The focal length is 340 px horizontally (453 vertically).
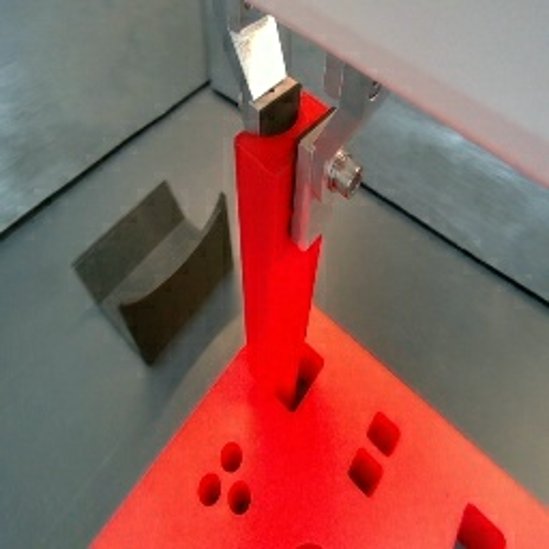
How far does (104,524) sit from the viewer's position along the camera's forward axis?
251 millimetres

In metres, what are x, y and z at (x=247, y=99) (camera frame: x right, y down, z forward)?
(-0.007, -0.047, 0.118)

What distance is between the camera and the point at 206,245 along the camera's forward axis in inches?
12.32

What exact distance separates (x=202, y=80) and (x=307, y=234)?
0.468 m

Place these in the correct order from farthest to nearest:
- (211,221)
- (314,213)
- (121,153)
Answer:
1. (121,153)
2. (211,221)
3. (314,213)

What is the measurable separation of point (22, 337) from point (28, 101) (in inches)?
8.43

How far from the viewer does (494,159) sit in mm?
352

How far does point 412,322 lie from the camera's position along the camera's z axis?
32.9cm

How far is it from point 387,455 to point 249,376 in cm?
10.9

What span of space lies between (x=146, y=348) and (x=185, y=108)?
317 millimetres

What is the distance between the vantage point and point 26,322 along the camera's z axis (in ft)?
1.098

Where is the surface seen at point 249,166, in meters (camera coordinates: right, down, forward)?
(-0.007, -0.031, 0.124)

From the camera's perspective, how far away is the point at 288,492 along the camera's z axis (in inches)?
8.45

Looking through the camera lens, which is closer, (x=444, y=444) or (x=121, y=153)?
(x=444, y=444)

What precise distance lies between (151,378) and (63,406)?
0.077 meters

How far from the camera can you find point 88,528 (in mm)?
250

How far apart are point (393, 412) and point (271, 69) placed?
0.196 metres

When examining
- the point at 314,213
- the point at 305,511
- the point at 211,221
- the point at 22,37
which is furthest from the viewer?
the point at 22,37

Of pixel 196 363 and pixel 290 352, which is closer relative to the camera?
pixel 290 352

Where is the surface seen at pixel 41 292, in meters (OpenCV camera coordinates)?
(-0.239, 0.013, 0.352)

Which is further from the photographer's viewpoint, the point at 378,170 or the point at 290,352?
the point at 378,170

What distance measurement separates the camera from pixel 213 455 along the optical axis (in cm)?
22.6

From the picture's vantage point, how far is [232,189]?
422 mm
